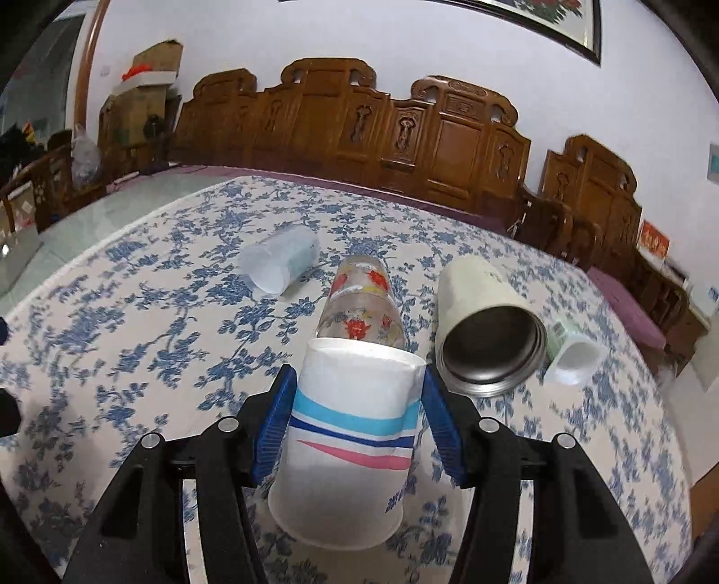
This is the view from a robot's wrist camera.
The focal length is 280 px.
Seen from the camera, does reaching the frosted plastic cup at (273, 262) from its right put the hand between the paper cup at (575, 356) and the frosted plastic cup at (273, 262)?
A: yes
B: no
A
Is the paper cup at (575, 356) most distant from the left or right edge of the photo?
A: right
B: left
B
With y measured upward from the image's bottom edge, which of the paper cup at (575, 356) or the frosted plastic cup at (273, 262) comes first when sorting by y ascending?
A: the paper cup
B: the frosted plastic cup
A
